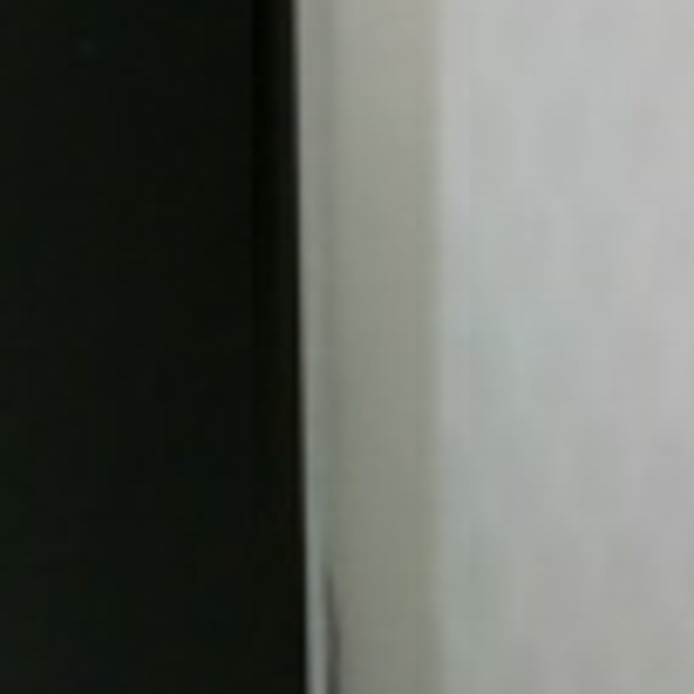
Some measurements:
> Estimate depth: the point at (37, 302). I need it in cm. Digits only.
14.2
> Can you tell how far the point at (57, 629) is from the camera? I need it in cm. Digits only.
15.0
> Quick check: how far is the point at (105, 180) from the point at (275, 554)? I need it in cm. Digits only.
3.7
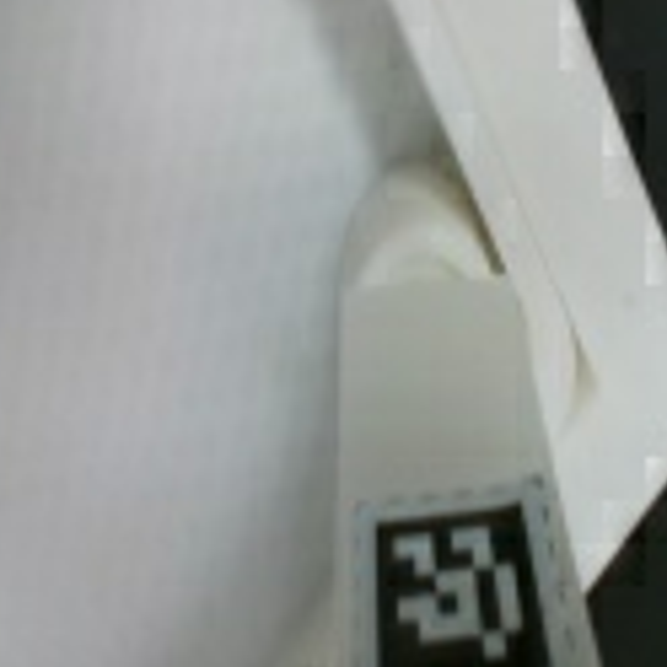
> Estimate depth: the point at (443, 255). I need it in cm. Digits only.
16.9
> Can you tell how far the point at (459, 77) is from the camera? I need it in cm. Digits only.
16.0
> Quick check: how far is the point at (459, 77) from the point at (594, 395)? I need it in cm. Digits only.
4.8
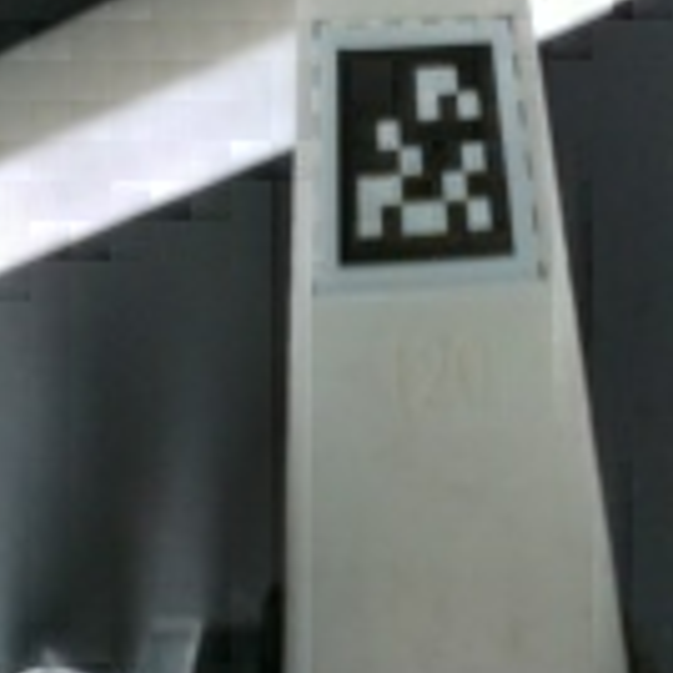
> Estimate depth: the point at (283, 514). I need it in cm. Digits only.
34.4
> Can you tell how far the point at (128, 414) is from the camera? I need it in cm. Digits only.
31.0
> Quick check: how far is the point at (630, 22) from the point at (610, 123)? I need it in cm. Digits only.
2.2
